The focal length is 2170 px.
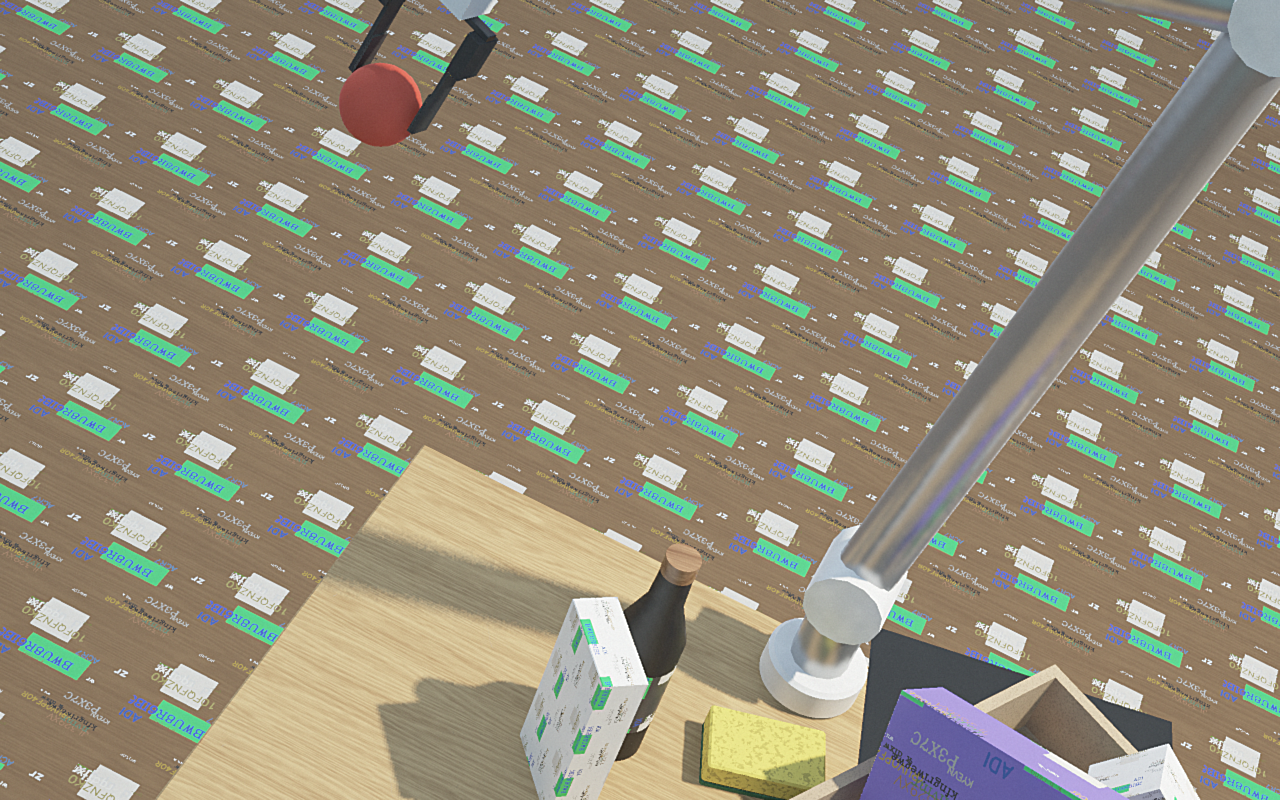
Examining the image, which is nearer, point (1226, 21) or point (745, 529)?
point (1226, 21)

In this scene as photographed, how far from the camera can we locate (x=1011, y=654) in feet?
11.153

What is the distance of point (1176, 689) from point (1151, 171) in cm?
205.8

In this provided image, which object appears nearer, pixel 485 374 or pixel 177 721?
pixel 177 721

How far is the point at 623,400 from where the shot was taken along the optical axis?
357.5 centimetres

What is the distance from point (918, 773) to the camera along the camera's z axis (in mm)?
1767

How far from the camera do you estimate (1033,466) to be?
374.8cm

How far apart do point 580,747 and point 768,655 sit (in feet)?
0.940

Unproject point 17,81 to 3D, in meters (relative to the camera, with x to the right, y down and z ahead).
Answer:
(-1.071, -0.548, 3.733)

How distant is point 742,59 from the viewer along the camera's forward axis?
14.526ft

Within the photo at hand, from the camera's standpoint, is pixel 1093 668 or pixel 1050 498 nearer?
pixel 1093 668

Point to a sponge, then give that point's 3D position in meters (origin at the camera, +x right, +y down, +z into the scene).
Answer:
(759,755), at (0.103, 0.307, 1.873)

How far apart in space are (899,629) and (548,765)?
5.423ft

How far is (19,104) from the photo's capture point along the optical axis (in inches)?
145.28

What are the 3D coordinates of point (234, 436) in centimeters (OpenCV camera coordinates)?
(-61.2, 5.5, 327.2)

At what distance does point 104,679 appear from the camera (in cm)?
288.7

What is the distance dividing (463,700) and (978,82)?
3.040 meters

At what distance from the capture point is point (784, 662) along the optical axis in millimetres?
1952
